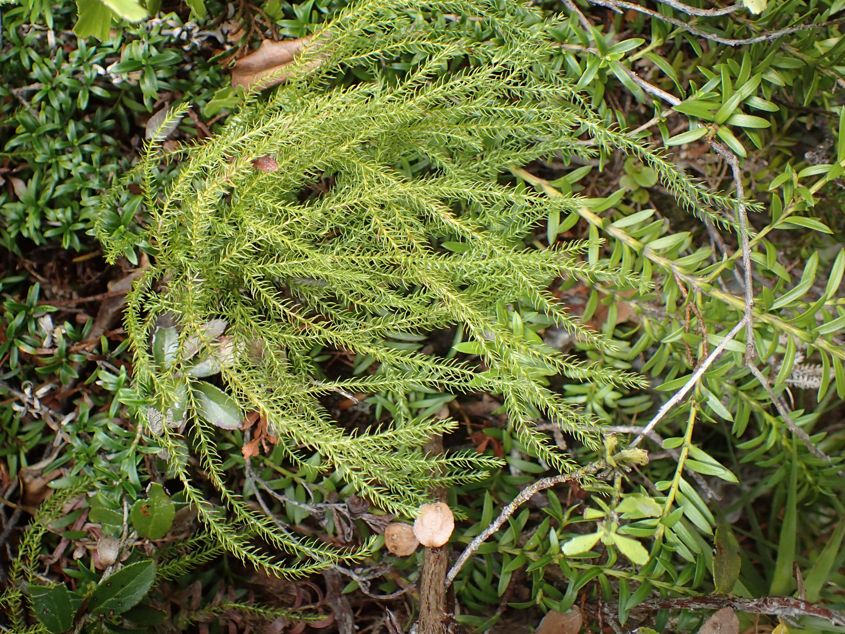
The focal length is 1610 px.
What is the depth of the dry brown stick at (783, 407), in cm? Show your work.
Edges: (746, 364), (822, 459)
Actual span ~ 5.3 cm
Span in the image = sqrt((822 - 746)**2 + (459 - 364)**2) = 122 px
Distance = focal length * actual span / span in the image = 1610 * 5.3 / 122 = 69.9 cm
